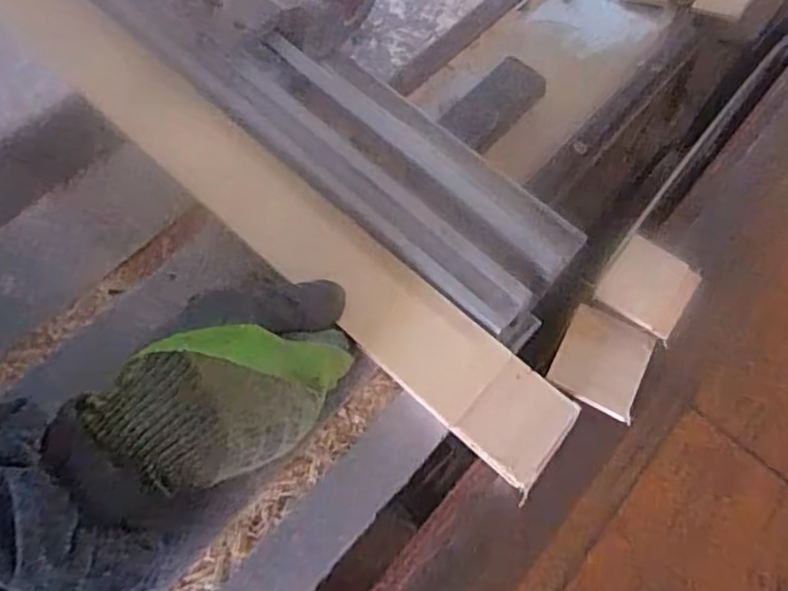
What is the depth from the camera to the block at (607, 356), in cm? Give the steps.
Edges: (561, 342), (642, 380)
Real size across the view ≈ 5.4 cm
Size in the image = √((642 - 561)² + (380 - 342)²) = 89 px
Focal length ≈ 650 px
Depth = focal length × real size / size in the image = 650 × 5.4 / 89 = 39.4 cm
